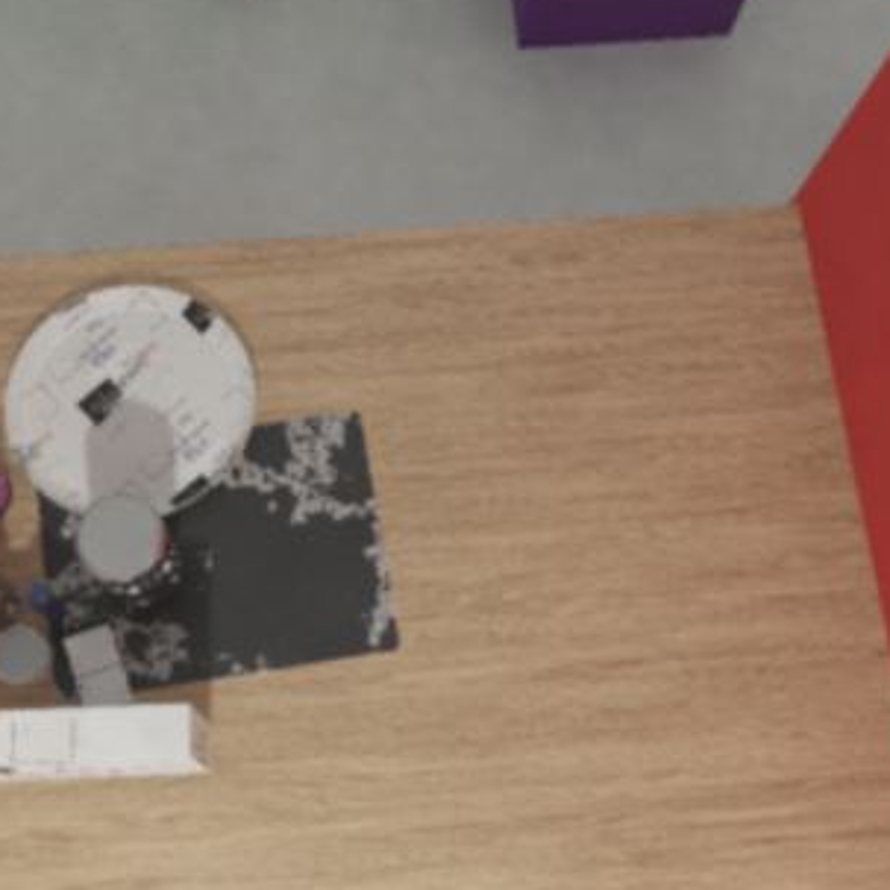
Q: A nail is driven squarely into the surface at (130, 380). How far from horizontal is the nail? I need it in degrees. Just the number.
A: 90
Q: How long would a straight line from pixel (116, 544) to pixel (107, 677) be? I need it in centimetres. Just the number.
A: 14
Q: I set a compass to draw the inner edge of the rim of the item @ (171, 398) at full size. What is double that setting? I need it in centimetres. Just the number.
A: 23
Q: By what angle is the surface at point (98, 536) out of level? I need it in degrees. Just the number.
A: 0
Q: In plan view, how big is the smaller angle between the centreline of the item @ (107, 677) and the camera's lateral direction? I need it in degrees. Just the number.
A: 69
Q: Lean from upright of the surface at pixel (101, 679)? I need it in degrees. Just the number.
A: 90
